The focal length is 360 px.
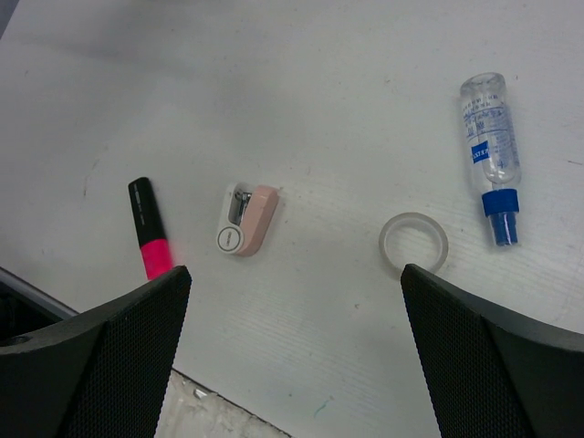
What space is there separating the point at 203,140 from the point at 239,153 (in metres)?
0.05

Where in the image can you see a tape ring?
(414,244)

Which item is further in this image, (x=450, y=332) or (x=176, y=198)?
(x=176, y=198)

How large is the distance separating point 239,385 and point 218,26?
0.36 m

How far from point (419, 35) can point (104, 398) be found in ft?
1.15

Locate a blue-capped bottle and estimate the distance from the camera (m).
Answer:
[491, 151], 0.254 m

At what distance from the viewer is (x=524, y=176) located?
0.890ft

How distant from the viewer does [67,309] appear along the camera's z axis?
37.0 centimetres

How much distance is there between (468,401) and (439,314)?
2.6 cm

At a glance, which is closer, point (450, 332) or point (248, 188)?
point (450, 332)

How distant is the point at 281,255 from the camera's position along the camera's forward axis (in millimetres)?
315

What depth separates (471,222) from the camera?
0.28 m

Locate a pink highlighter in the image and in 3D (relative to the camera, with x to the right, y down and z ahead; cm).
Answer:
(150,230), at (-14.2, 0.5, 34.0)

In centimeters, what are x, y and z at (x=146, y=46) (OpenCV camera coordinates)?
(-17.8, -20.8, 41.3)

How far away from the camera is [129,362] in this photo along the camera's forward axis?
0.323ft

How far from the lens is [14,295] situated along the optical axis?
0.38m

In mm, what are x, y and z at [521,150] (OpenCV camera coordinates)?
(173, -58, 276)

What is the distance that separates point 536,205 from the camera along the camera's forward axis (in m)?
0.27

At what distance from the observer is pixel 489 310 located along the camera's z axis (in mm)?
94

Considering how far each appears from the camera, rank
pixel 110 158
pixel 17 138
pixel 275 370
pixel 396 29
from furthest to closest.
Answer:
pixel 17 138 → pixel 110 158 → pixel 396 29 → pixel 275 370
